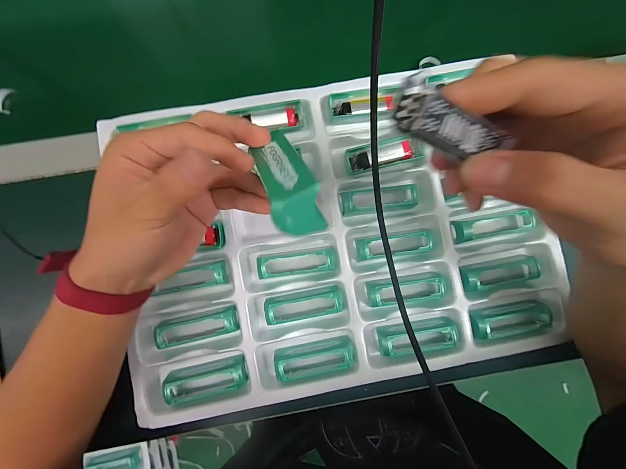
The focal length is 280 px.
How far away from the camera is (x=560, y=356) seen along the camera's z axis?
0.964 ft

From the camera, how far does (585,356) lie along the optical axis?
0.277 metres

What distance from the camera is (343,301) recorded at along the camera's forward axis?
11.85 inches

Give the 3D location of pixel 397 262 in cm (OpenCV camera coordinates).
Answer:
(9.4, 3.1, 31.5)

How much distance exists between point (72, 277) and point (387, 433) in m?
0.283

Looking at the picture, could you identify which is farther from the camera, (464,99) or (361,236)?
(361,236)

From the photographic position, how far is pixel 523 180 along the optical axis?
4.21 inches

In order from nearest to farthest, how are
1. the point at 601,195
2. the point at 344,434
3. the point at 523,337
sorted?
the point at 601,195
the point at 344,434
the point at 523,337

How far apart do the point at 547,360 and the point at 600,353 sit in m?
0.055

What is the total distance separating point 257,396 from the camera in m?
0.286

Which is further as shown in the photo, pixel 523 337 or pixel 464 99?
pixel 523 337

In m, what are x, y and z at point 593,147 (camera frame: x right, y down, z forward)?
(0.112, -0.035, 0.113)

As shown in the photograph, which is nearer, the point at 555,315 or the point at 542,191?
the point at 542,191

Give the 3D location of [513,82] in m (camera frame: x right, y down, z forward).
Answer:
(0.076, -0.058, 0.108)

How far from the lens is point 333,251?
0.305m

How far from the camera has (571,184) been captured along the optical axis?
99 mm

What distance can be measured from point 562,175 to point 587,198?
0.012m

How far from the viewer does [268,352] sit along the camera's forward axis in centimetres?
30.8

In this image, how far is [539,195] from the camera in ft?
0.342

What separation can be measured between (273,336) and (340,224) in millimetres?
139

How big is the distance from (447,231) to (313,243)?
144 mm

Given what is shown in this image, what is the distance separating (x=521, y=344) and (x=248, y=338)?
0.284 m

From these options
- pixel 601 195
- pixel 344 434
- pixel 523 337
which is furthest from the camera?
pixel 523 337
